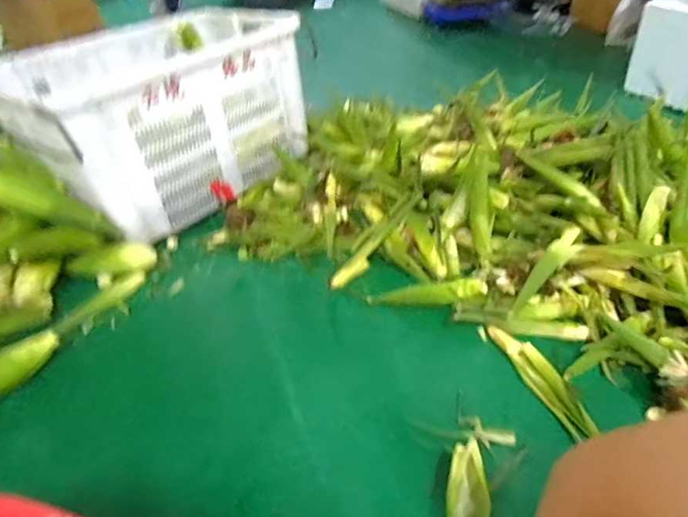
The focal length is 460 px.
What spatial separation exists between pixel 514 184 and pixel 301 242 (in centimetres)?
48.6

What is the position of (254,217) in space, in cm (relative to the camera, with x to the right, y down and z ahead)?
(-20.0, -9.1, 108.4)

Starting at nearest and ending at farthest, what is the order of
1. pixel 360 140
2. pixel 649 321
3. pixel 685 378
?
pixel 685 378 < pixel 649 321 < pixel 360 140

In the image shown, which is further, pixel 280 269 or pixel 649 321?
pixel 280 269

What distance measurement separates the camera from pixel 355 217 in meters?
1.010

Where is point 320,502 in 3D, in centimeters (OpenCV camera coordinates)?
(-3.1, 34.8, 63.6)

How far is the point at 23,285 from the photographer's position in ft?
3.062

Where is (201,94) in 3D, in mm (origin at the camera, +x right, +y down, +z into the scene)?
(-306, -356, 1064)

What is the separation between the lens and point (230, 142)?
115.3 cm

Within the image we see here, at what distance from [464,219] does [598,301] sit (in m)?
0.304

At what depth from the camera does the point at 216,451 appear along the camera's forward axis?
734mm

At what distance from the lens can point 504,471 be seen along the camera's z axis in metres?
0.619

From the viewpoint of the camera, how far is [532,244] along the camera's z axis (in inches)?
35.76

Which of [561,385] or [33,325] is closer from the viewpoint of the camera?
[561,385]

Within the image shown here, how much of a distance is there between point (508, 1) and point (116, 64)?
75.39 inches

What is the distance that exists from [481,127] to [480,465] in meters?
0.752

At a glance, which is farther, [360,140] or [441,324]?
[360,140]

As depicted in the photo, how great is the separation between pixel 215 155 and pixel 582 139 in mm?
829

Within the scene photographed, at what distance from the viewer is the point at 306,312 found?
0.885 metres

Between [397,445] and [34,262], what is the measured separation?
2.572 ft

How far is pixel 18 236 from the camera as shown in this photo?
0.916m

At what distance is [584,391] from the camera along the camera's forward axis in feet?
2.222

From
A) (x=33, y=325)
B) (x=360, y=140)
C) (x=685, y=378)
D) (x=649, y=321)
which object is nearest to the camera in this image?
(x=685, y=378)
